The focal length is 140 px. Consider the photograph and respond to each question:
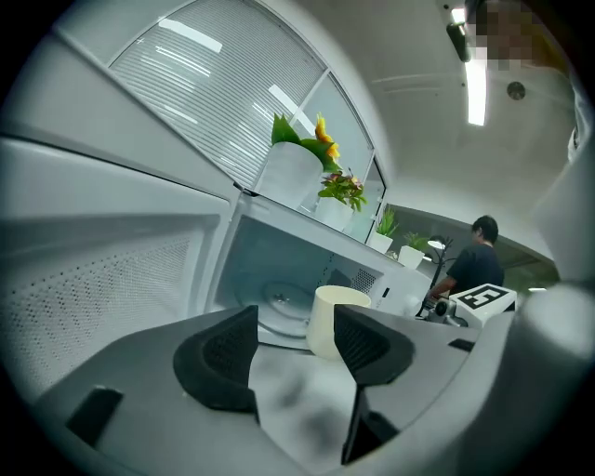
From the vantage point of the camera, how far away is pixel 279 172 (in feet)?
0.710

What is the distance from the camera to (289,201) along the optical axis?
0.777 ft

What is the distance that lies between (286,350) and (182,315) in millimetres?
208

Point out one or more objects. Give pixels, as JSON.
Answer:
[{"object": "glass turntable", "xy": [278, 312]}]

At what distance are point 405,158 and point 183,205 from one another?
10.763 ft

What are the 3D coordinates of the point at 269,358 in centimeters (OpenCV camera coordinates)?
(-5.1, 21.7, 20.3)

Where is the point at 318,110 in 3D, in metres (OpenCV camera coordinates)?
(0.161, -0.990, 0.861)

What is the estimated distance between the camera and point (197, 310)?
0.150 meters

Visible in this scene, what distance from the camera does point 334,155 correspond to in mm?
229

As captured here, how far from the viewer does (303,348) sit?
0.236 meters

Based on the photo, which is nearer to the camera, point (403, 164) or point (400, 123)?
point (400, 123)

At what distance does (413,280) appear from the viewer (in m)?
0.235

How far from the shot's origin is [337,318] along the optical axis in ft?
0.282

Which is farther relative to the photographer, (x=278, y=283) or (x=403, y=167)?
(x=403, y=167)

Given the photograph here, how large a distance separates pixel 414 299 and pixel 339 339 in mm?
267

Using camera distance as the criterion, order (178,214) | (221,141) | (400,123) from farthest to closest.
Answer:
(400,123)
(221,141)
(178,214)

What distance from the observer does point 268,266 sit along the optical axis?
0.440 meters

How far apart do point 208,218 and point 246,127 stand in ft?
2.664
